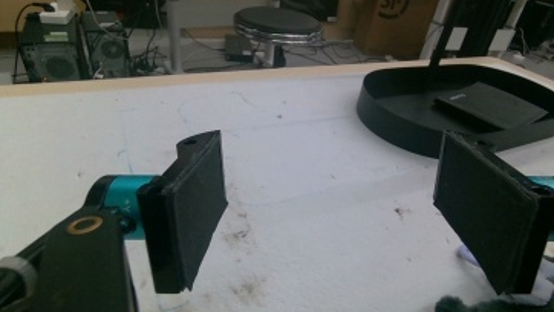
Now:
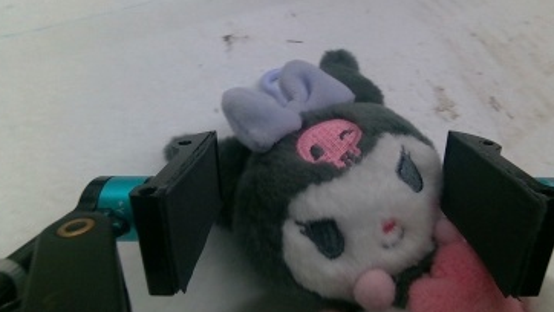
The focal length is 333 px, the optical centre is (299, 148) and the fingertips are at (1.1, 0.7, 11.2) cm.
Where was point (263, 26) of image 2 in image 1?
[417, 203]
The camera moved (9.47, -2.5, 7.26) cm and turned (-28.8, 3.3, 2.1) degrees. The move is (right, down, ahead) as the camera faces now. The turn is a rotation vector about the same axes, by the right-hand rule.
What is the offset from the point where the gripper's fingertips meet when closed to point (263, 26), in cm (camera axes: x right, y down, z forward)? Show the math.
Match in image 1: (417, 203)
Lens distortion: small
With the camera's turn undone = (417, 203) rotated by (28.8, -3.3, -2.1) degrees = (399, 27)
Disparity in x = 399 − 263 = 136 px
Pixels from centre = 399 − 299 = 100 px
Depth = (focal length × move right − pixels from centre × move ahead) ÷ disparity = (333 × 9.47 − 100 × 7.26) ÷ 136 = (3153.51 − 726) ÷ 136 = 2427.51 ÷ 136 = 17.8 cm
Right of the camera = (x − centre x) × depth ÷ focal length = (263 − 299) × 17.8 ÷ 333 = -1.9 cm
Down from the camera = (y − centre y) × depth ÷ focal length = (26 − 148) × 17.8 ÷ 333 = -6.5 cm
Offset = (right, down, depth) − fingertips = (-1.9, -6.5, 17.8) − (1.1, 0.7, 11.2) = (-3.0, -7.2, 6.6) cm
Is that point where the fingertips would close? no
